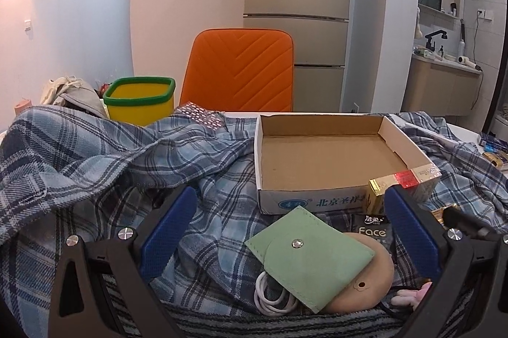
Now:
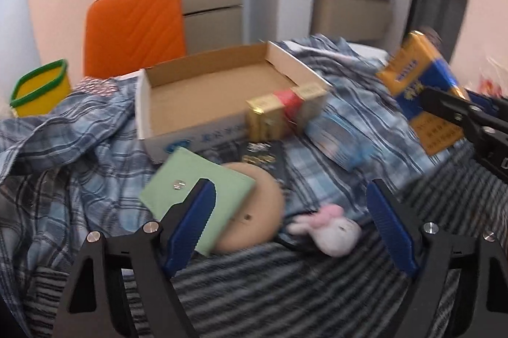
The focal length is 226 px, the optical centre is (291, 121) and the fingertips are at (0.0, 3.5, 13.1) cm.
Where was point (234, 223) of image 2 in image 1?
[349, 288]
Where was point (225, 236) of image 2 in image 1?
[338, 299]
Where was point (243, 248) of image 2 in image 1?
[353, 311]
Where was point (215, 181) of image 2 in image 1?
[337, 248]
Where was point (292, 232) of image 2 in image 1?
[393, 302]
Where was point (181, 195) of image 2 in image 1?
[299, 254]
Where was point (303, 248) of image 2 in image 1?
[401, 316]
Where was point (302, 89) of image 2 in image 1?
[418, 172]
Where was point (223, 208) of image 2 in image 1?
[342, 274]
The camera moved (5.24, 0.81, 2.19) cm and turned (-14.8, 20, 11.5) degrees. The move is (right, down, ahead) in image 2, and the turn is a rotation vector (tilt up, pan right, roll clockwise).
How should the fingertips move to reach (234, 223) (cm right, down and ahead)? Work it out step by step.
Match in image 1: (349, 288)
Lens distortion: too large to triangulate
Estimated depth: about 14.9 cm
Right of the camera: about -4.1 cm
Down from the camera: about 7.5 cm
From the fingertips = (right, down, depth) - fingertips = (-4.1, 7.5, 14.9) - (0.0, 3.5, 13.1) = (-4.1, 4.0, 1.8) cm
Between the fingers? no
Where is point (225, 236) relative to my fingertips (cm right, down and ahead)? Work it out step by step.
Match in image 1: (338, 299)
Lens distortion: too large to triangulate
Estimated depth: about 14.0 cm
Right of the camera: about -4.7 cm
Down from the camera: about 8.3 cm
From the fingertips = (right, down, depth) - fingertips = (-4.7, 8.3, 14.0) - (0.0, 3.5, 13.1) = (-4.7, 4.8, 0.9) cm
Between the fingers? no
